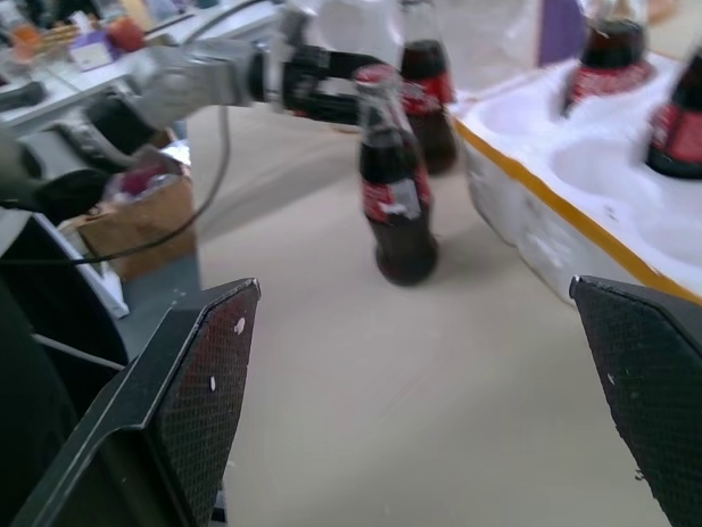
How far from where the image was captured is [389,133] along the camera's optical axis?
30.9 cm

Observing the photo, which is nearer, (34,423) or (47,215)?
(34,423)

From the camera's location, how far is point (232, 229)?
1.653 ft

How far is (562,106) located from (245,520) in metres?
0.40

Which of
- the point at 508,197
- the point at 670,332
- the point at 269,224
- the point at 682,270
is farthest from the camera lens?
the point at 269,224

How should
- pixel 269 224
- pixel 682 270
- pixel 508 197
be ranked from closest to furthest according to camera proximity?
1. pixel 682 270
2. pixel 508 197
3. pixel 269 224

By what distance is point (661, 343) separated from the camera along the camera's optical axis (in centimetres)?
7.1

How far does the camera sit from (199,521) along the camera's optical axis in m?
0.07

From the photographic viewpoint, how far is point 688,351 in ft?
0.21

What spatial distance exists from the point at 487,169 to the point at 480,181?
0.076 feet

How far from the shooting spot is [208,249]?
1.602 feet

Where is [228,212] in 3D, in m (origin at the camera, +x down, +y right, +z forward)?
(-0.060, -0.145, 0.530)

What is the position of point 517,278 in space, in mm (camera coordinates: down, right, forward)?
(12, 135, 366)

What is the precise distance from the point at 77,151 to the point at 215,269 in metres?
0.17

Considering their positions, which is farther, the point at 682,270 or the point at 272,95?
the point at 272,95

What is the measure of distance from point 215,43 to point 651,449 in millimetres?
462

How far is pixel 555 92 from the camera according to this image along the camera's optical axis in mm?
381

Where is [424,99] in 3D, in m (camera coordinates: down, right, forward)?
(-0.158, 0.071, 0.433)

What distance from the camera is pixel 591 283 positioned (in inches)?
3.70

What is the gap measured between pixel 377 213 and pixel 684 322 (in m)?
0.27

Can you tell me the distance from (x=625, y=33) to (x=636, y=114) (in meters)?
0.06

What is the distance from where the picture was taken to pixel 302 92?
16.27 inches

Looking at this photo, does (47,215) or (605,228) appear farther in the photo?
(47,215)
